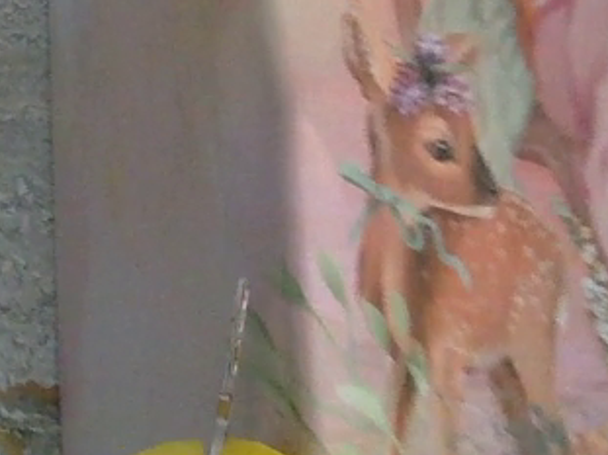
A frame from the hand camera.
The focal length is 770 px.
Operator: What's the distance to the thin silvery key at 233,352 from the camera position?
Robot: 10.4 centimeters, roughly.
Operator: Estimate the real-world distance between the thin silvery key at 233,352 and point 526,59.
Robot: They're about 7.6 centimeters apart.
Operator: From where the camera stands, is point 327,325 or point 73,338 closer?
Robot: It's point 327,325.
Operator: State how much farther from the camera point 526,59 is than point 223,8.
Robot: Approximately 3.1 centimeters.
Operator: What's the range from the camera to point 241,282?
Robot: Roughly 10.3 centimeters.
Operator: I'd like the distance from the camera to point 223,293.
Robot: Approximately 10.6 centimeters.
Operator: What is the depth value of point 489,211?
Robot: 12.5 centimeters.
